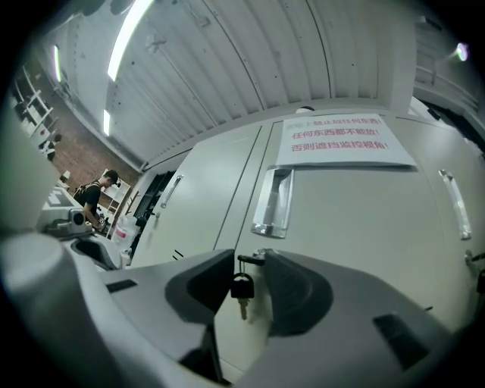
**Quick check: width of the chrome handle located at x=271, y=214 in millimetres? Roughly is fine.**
42 mm

